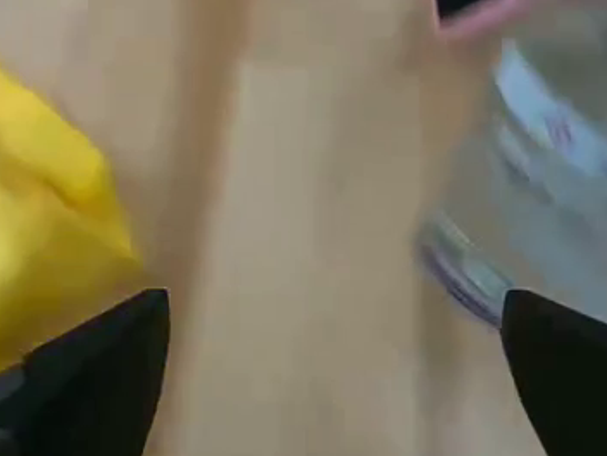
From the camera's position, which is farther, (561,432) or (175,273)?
(175,273)

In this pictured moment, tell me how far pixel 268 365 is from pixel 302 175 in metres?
0.094

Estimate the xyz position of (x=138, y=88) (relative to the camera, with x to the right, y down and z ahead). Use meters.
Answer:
(-0.089, -0.075, 0.298)

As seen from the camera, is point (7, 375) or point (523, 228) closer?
point (7, 375)

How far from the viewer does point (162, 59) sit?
30.6 centimetres

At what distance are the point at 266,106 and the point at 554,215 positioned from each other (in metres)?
0.153

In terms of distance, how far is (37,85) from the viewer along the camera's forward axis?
11.76 inches

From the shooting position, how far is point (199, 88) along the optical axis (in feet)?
0.979

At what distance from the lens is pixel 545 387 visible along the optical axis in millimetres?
93

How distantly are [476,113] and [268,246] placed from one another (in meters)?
0.131

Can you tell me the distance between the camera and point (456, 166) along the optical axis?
0.919 feet

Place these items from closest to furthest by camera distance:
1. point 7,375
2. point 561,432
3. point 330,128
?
point 7,375 → point 561,432 → point 330,128

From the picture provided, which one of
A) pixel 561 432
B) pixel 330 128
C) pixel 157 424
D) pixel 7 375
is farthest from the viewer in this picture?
pixel 330 128

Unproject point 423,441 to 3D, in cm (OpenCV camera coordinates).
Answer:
(4.8, 8.6, 22.8)

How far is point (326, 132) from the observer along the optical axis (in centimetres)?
28.8

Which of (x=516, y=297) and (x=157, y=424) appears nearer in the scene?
(x=516, y=297)

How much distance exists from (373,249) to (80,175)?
144mm

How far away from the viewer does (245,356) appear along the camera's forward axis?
0.791 ft

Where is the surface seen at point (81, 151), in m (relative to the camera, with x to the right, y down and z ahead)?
(-0.112, -0.039, 0.277)

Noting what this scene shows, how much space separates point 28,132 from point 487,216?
234 mm

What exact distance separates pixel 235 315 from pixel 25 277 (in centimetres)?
8.8

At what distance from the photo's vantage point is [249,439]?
8.96 inches

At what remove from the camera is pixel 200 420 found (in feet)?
0.755
